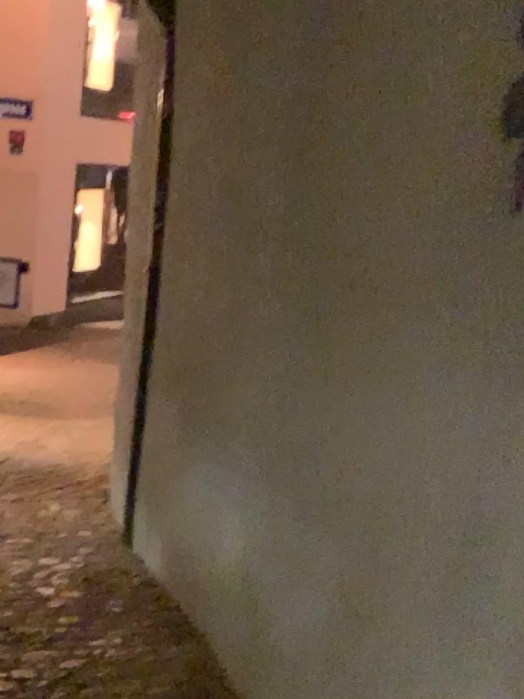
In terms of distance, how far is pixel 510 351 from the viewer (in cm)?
200

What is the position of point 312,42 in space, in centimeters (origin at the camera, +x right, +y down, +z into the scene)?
(12, -75, 301)

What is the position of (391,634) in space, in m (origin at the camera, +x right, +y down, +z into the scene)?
(0.25, 0.56, 2.35)

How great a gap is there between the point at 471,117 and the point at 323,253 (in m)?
0.79

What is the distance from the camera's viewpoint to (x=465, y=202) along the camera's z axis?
219cm

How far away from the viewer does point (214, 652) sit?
3.60 meters

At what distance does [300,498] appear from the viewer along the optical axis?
297cm

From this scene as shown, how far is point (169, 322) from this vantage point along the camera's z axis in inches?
181

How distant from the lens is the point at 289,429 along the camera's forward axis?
10.2ft

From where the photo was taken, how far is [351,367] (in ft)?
8.88

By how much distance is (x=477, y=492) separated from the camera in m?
2.08

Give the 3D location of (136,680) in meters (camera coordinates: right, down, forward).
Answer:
(-0.35, 0.93, 3.34)

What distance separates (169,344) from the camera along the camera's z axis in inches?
181
